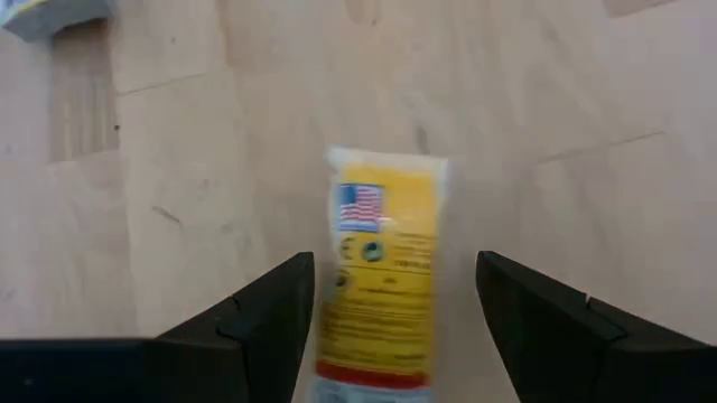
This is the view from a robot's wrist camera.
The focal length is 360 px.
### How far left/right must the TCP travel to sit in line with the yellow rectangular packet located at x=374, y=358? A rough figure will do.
left by 7 mm

